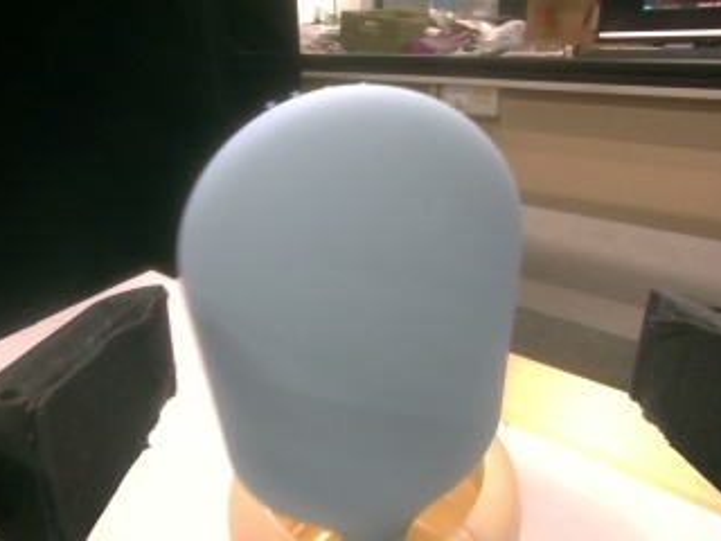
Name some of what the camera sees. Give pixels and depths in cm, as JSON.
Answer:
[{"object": "pale-blue oval-backed plastic hairbrush", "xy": [352, 314], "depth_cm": 10.1}]

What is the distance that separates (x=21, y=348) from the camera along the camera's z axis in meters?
0.41

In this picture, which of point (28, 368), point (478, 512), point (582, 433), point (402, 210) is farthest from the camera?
point (582, 433)

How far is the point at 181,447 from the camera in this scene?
1.021 ft

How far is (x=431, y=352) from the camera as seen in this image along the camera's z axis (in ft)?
0.35

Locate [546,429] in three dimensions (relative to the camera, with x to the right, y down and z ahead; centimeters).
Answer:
(12.9, 11.0, 34.0)

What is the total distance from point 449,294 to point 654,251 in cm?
230.6

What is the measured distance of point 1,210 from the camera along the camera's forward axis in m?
1.07

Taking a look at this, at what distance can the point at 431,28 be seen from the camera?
1.69 m

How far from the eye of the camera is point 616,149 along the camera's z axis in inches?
55.73

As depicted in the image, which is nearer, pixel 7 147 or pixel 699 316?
pixel 699 316

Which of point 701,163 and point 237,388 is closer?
point 237,388

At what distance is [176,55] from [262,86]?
227 mm

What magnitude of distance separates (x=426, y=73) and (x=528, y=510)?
102.4cm

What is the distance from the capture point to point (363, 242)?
98 mm

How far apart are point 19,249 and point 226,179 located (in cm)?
128.3

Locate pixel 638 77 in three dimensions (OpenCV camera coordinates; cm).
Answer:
(48.6, -33.7, 85.5)

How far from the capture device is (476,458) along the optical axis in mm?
129
